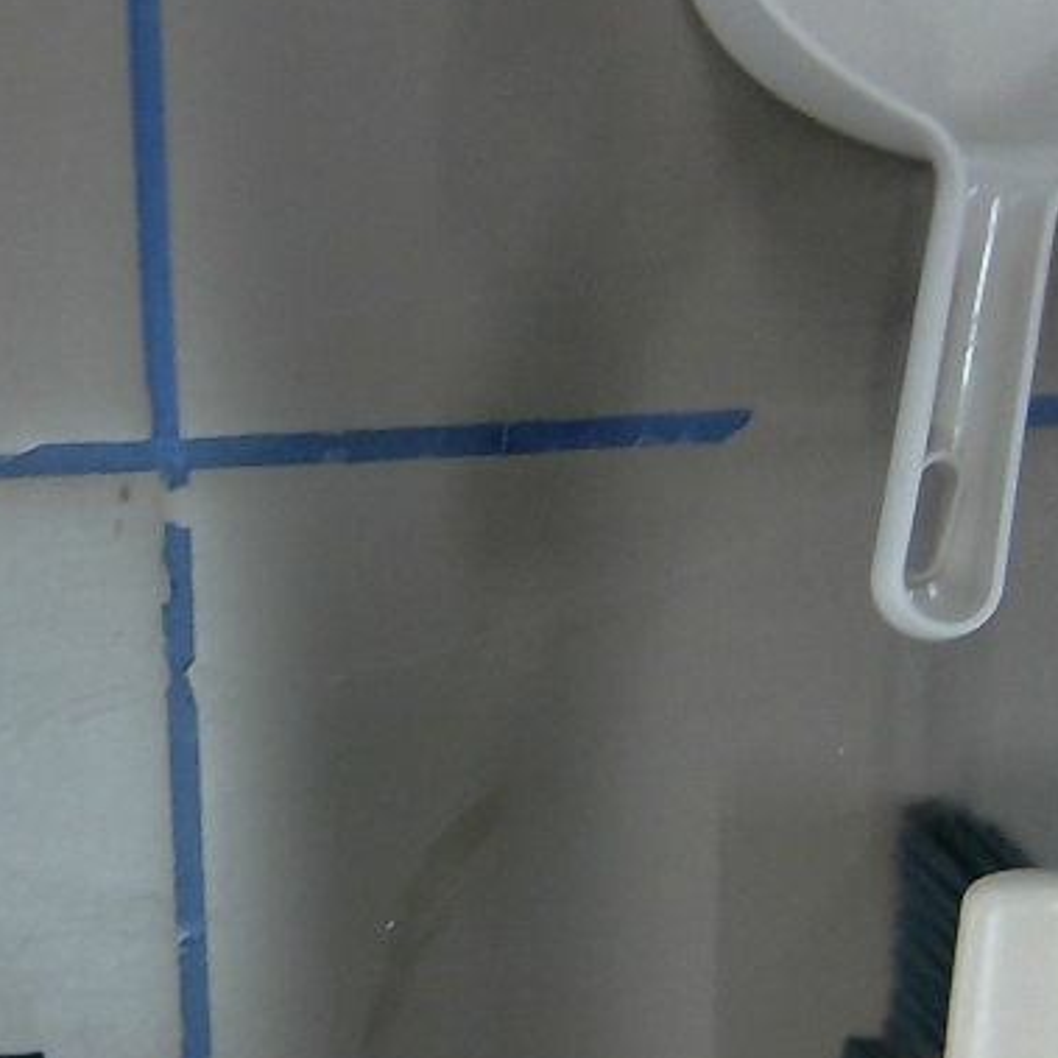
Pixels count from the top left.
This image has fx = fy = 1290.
true length of the handle at [964, 397]: 130 mm
gripper opening for the handle at [964, 397]: 31 mm
